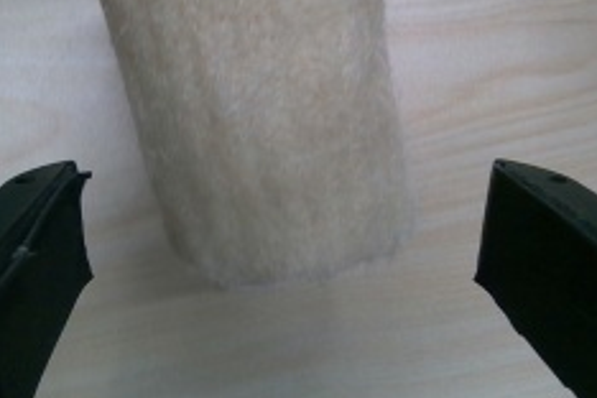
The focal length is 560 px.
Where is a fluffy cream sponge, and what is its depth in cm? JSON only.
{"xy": [243, 1], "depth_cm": 10.5}
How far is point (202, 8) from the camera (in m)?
0.10
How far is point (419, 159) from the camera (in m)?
0.18
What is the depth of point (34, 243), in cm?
7.8
